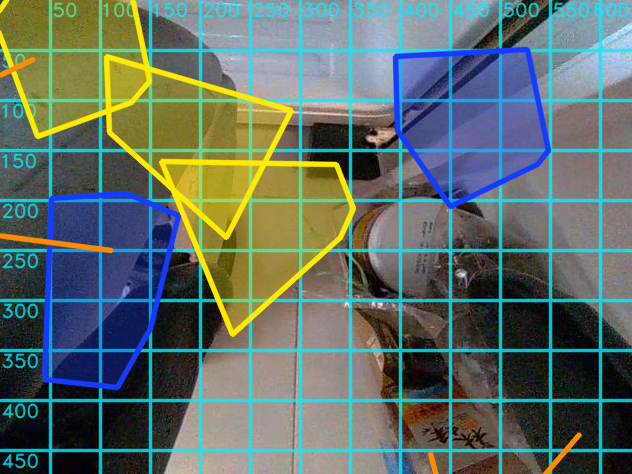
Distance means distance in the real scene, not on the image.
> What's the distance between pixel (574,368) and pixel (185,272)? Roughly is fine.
around 75mm
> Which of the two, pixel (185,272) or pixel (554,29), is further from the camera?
pixel (554,29)
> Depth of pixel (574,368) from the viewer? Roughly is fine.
around 68mm
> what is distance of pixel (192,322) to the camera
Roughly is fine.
around 81mm
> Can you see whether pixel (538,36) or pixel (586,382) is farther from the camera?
pixel (538,36)
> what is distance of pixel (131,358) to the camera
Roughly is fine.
around 62mm
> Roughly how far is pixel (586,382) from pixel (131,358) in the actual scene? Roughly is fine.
around 73mm
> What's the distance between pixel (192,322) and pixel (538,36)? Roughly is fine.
around 194mm
